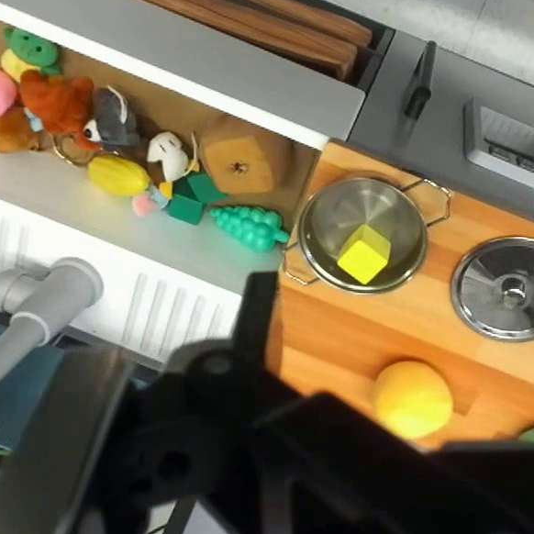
1. Interpolating halfway from the knob toward the yellow cube seen at x=364, y=254, is the new point to the right or left of where you started?
A. left B. right
A
2. With x increasing to the right across the image, is the x-coordinate of the yellow cube seen at x=364, y=254 greater than that of the knob?
A. no B. yes
A
